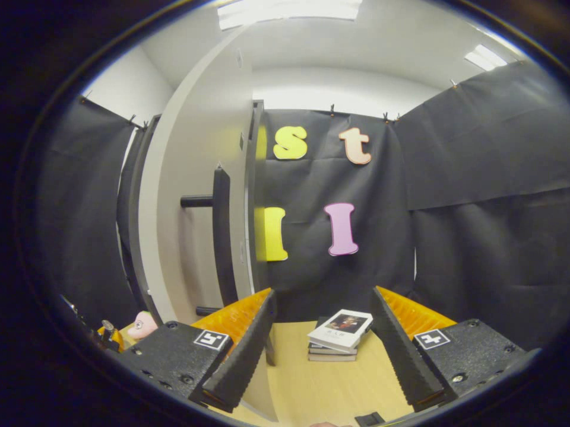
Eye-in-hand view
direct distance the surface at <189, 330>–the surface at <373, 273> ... 33 inches
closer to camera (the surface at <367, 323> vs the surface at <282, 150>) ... The surface at <367, 323>
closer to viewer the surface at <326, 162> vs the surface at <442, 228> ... The surface at <442, 228>
